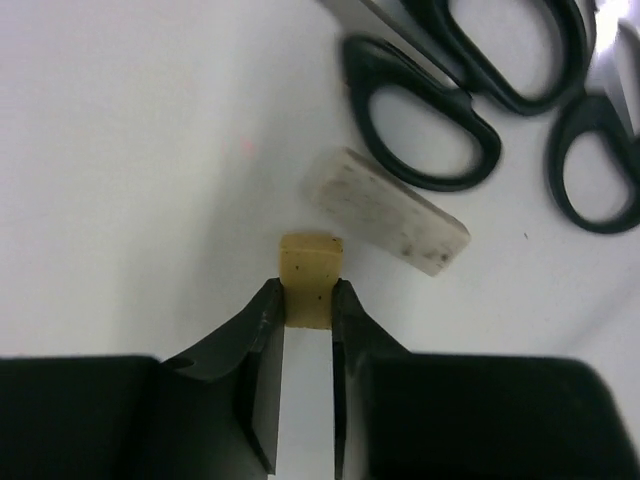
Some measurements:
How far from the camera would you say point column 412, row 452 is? 3.7 centimetres
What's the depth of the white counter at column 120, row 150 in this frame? 13.3 centimetres
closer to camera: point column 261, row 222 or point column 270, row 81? point column 270, row 81
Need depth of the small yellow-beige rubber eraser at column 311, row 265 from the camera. 13.4 centimetres
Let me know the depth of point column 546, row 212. 13.5 centimetres
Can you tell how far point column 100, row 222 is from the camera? 14.9 centimetres
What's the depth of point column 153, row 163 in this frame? 13.5 centimetres
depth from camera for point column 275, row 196 13.9 centimetres
